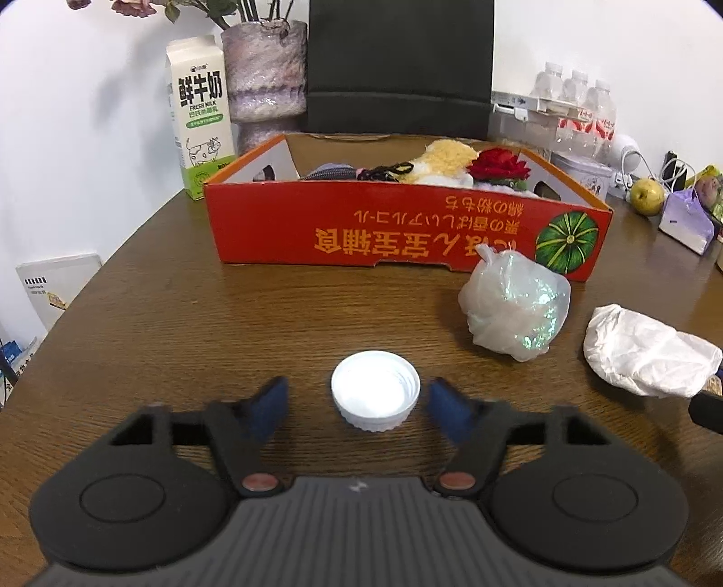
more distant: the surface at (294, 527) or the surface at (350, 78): surface at (350, 78)
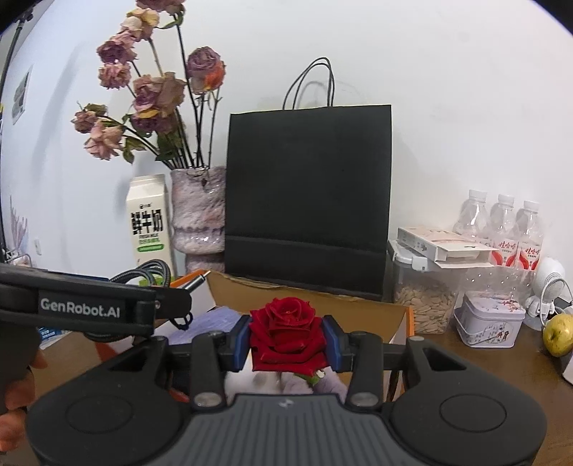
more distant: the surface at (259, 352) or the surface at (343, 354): surface at (259, 352)
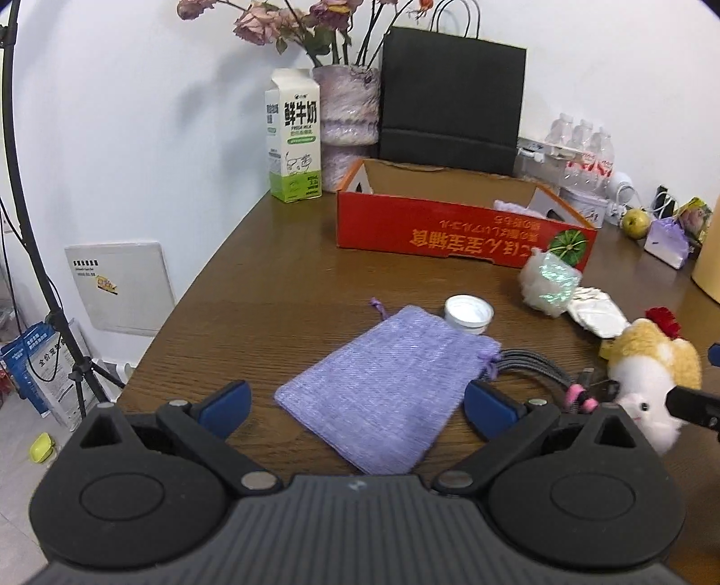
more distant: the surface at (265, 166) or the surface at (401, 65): surface at (265, 166)
